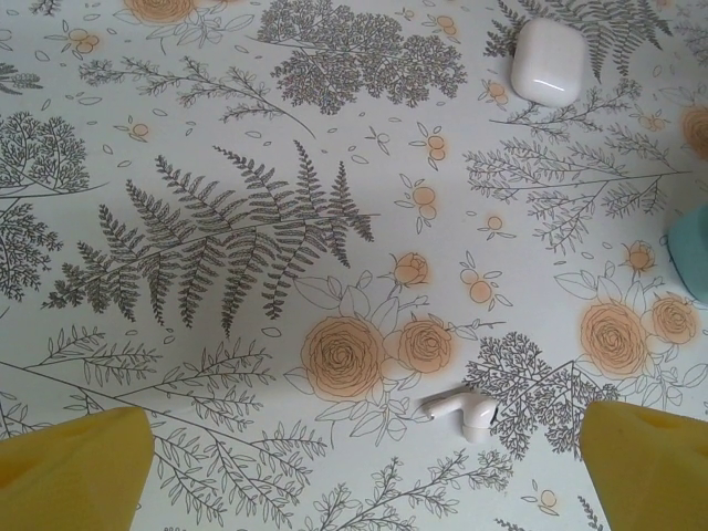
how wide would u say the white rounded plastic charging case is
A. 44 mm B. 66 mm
A
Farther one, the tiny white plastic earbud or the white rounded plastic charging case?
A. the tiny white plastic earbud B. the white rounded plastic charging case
B
